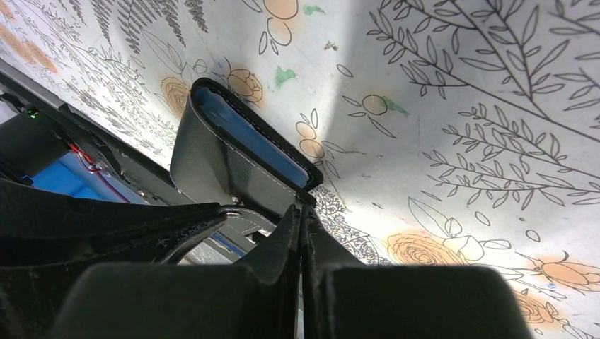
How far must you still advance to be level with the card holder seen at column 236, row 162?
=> 0.014 m
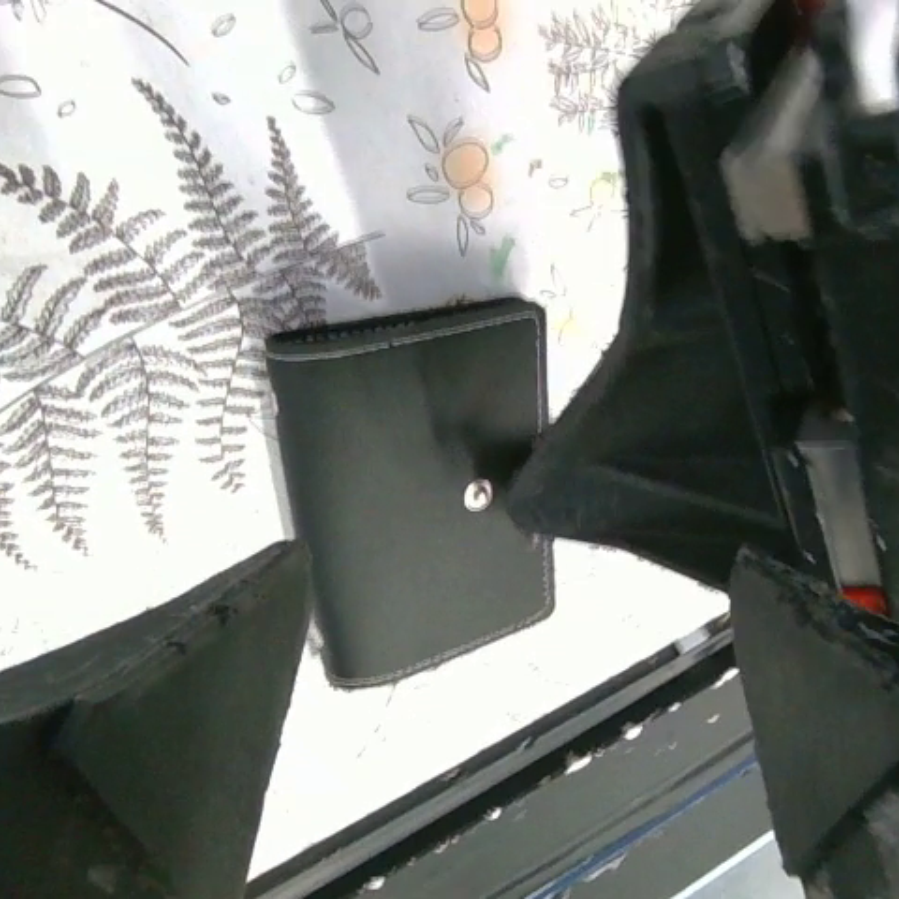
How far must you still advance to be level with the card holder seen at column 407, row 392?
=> 0.065 m
